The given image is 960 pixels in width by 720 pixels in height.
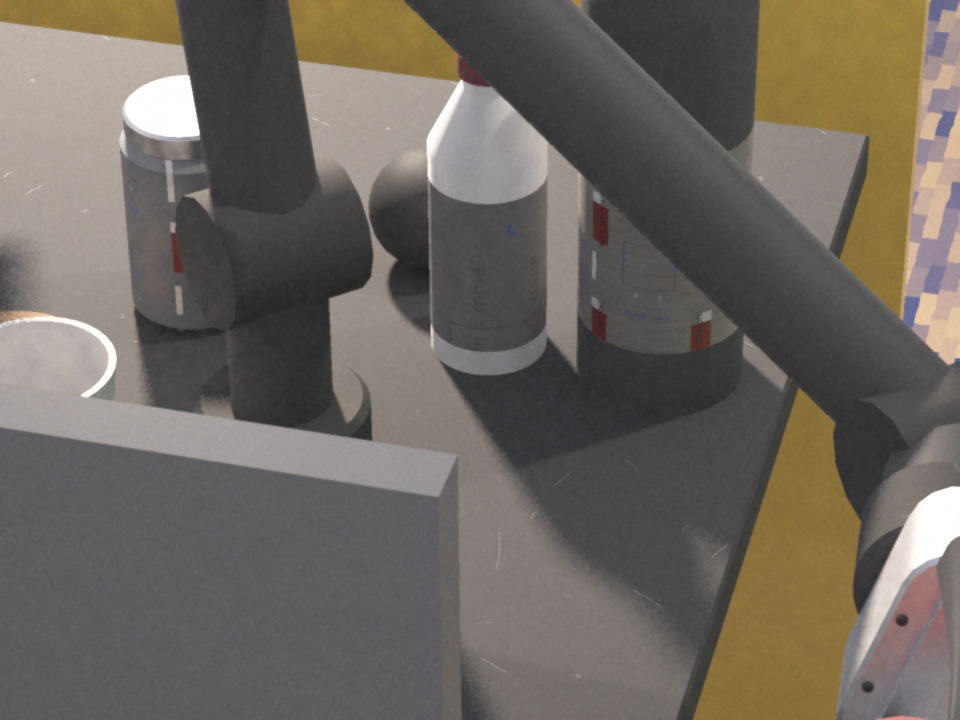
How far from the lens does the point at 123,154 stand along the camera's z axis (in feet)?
5.58

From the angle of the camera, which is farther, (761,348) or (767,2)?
(767,2)

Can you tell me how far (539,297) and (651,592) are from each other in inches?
8.14

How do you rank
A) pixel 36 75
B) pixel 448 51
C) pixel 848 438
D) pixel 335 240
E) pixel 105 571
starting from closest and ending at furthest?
pixel 105 571 → pixel 848 438 → pixel 335 240 → pixel 36 75 → pixel 448 51

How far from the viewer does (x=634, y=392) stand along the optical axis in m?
1.68

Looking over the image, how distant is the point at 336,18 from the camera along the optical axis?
2141mm

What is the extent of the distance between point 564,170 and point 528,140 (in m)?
0.23

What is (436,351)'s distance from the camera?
1727 mm

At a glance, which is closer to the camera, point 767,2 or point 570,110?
point 570,110

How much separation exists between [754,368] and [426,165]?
0.21 metres

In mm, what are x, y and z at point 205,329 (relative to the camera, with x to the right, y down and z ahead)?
(-148, -16, 1744)

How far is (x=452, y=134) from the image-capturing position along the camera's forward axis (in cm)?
164.5

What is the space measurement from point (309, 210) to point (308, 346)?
0.08 meters

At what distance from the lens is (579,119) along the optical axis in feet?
4.68

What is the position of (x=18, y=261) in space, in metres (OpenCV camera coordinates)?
(-0.258, -0.055, 1.806)

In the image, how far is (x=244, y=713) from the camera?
0.96m

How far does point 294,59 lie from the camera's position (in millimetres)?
1546
